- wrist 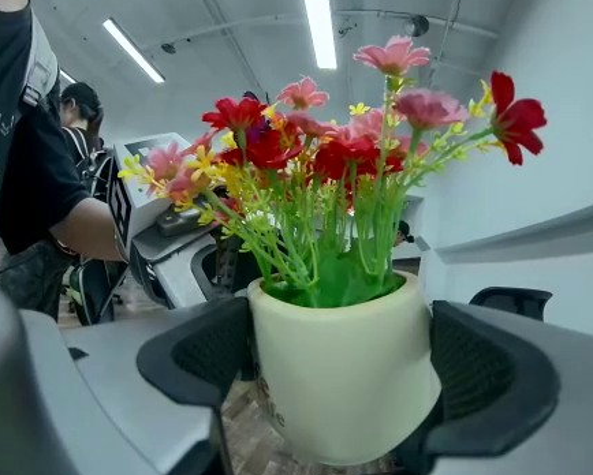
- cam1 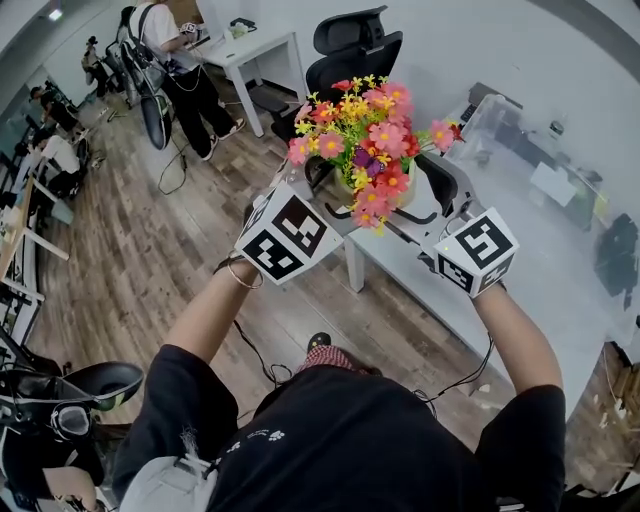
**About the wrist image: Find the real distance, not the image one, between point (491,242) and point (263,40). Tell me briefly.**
Estimated: 3.3 m.

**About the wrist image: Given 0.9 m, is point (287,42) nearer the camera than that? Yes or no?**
no

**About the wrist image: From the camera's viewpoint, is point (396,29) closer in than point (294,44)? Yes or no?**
yes

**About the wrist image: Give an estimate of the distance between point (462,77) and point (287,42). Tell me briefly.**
~2.1 m

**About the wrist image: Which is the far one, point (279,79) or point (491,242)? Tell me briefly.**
Point (279,79), I'd say.

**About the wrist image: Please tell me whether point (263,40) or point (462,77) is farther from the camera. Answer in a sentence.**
Point (263,40) is the farther one.

